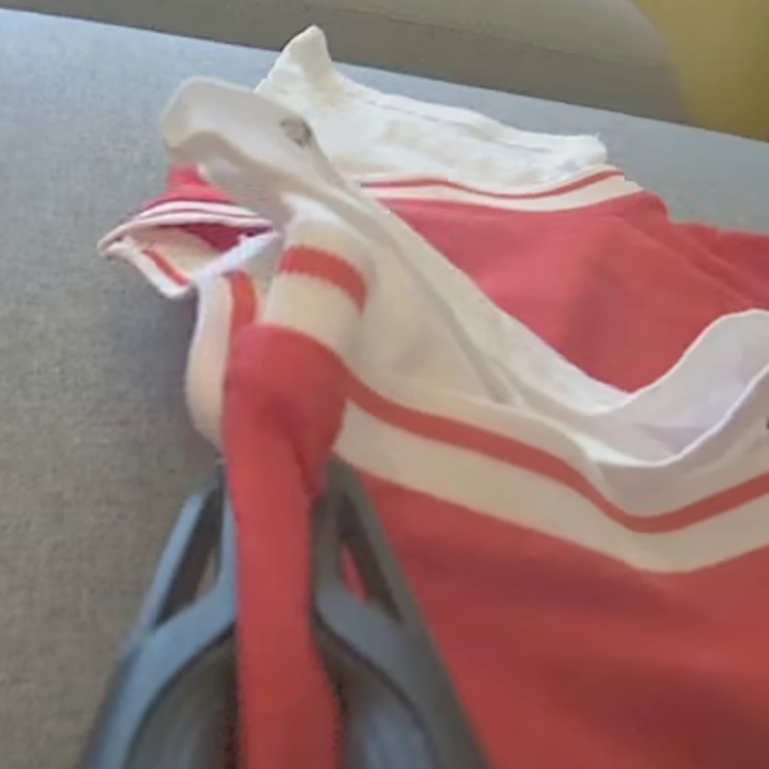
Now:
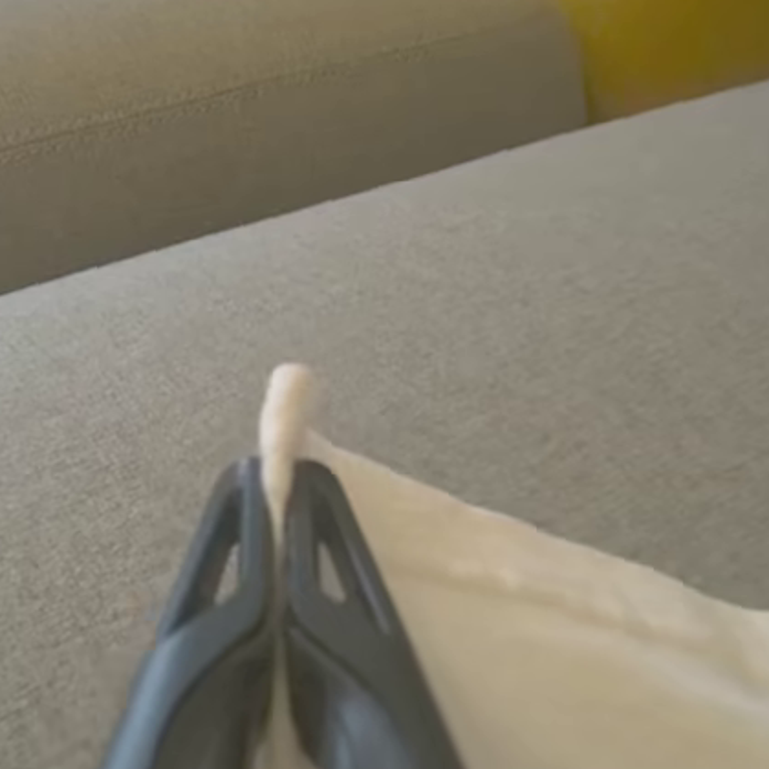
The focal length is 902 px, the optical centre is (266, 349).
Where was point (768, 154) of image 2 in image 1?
[753, 142]
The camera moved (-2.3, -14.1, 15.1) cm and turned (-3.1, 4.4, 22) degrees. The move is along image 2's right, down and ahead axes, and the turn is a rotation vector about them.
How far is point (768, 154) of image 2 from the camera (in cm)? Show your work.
Same point in image 1: (753, 142)
Lens distortion: small
Corrected for the turn = (753, 142) rotated by (3.1, -4.4, -22) degrees = (558, -54)
Disparity in x = 558 - 768 = -210 px
Pixels from centre = 558 - 266 = 292 px
Depth = (focal length · move right - pixels from centre · move ahead) / disparity = (902 · (-2.3) - 292 · 15.1) / (-210) = (-2074.6 - 4409.2) / (-210) = -6483.8 / (-210) = 30.9 cm
